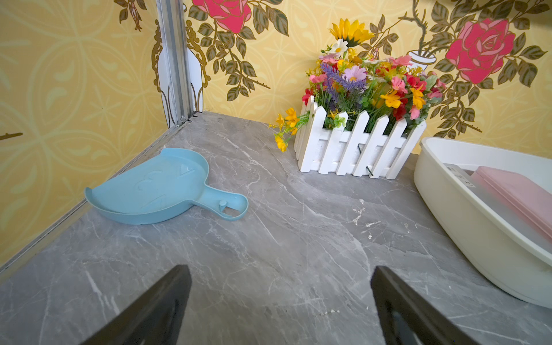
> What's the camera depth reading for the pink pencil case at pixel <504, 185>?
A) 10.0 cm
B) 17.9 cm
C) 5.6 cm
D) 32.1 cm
D) 32.1 cm
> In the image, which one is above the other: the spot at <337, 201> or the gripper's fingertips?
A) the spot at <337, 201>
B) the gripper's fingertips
A) the spot at <337, 201>
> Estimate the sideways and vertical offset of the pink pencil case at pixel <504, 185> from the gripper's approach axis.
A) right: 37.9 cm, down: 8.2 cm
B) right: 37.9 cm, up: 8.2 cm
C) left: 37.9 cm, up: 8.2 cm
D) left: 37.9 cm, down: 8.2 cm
A) right: 37.9 cm, down: 8.2 cm
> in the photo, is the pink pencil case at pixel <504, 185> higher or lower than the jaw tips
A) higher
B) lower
A) higher
